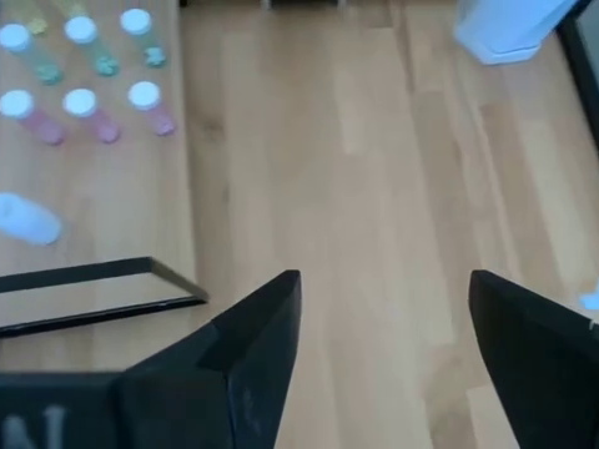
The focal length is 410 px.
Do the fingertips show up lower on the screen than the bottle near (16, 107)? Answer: Yes.
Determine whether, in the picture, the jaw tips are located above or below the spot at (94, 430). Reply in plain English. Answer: The jaw tips appear above the spot at (94, 430) in the picture.
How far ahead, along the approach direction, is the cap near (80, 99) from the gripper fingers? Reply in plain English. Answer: Along where the gripper points, the separation between its tips and the cap near (80, 99) is 28.9 cm.
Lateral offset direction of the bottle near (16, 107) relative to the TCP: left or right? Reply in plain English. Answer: The bottle near (16, 107) is positioned to the gripper's left.
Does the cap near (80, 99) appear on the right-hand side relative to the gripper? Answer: no
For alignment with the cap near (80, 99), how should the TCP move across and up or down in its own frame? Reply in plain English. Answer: Aligning the claw with the cap near (80, 99) in the tool frame takes 25.5 cm to the left and 3.3 cm up.
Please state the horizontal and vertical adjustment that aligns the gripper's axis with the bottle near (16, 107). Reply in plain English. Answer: The alignment correction needed for the bottle near (16, 107) in the gripper frame is 30.9 cm to the left and 2.6 cm up.
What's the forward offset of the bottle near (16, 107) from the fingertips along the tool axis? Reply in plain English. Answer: The bottle near (16, 107) lies ahead of the gripper tips, along the gripper axis, by 27.9 cm.
